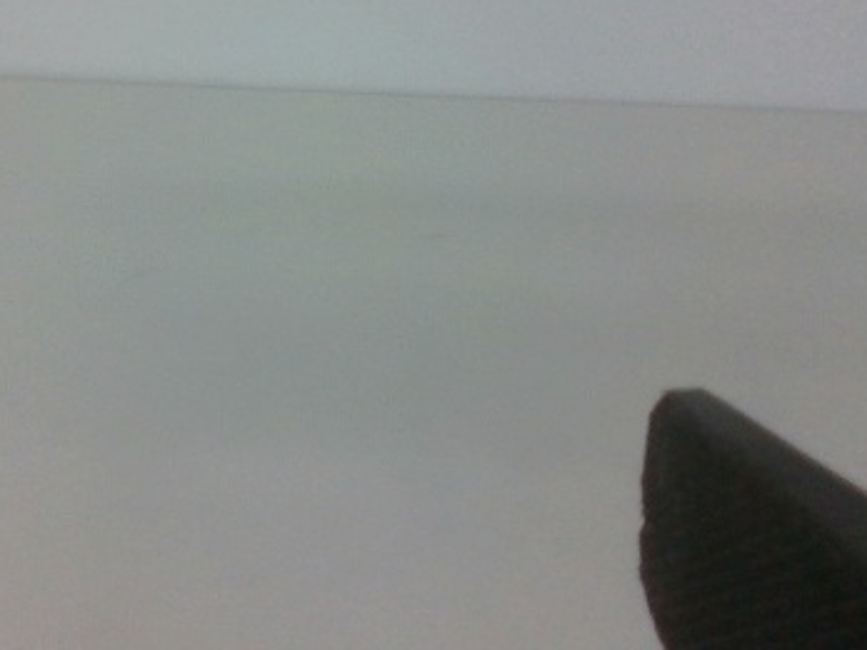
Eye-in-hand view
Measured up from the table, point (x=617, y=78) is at 0.6 inches.
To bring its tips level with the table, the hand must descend 11.4 inches.
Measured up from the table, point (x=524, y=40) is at 1.6 inches.
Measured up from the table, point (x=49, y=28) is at 1.5 inches.
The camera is 15.4 inches above the table.
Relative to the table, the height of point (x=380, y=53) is 1.1 inches.
